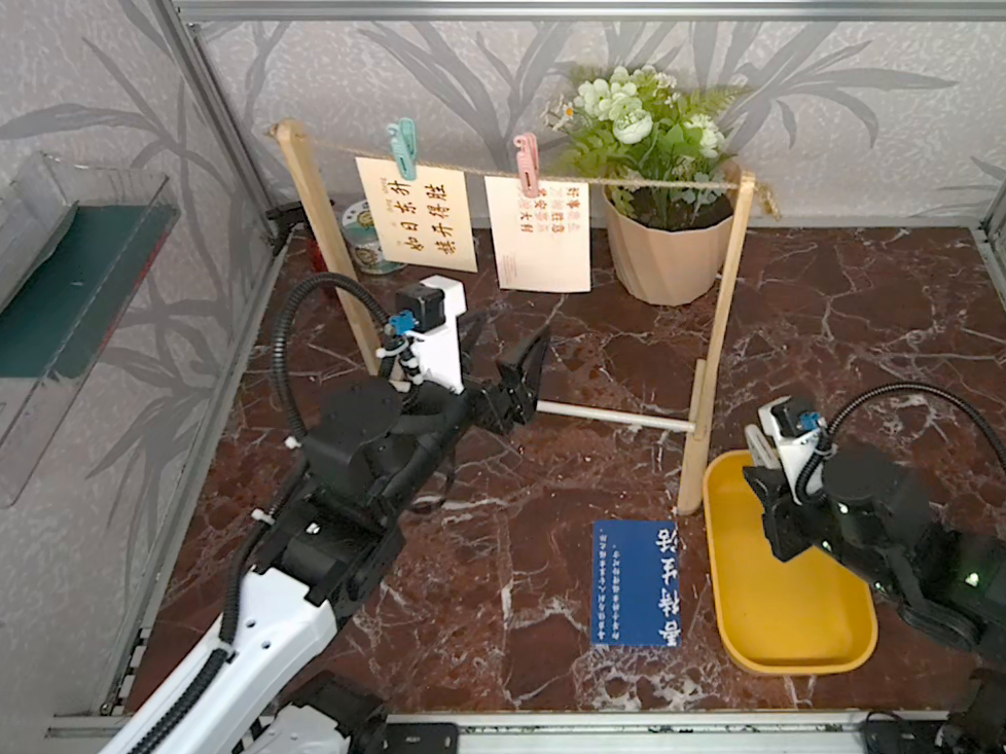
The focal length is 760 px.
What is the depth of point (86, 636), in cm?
83.0
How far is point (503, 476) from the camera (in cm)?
95.3
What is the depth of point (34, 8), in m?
0.758
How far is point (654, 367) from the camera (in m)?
1.054
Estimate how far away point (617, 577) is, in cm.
86.8
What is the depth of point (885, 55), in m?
1.046
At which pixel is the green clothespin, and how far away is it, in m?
(404, 142), 0.652 m
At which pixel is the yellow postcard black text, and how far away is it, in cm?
(425, 219), 73.7 cm
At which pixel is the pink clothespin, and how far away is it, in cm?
(527, 148), 63.2 cm
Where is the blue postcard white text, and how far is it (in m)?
(636, 564), 0.879 m
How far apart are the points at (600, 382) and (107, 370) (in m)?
0.593
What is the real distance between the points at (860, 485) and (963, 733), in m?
0.276
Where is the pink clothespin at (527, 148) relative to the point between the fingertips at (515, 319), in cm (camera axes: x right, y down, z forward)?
1.8, -14.5, -7.2
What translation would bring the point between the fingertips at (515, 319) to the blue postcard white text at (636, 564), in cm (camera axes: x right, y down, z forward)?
12.0, 29.1, 17.5
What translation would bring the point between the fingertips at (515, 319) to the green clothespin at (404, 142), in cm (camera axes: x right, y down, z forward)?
-9.0, -15.4, -5.2
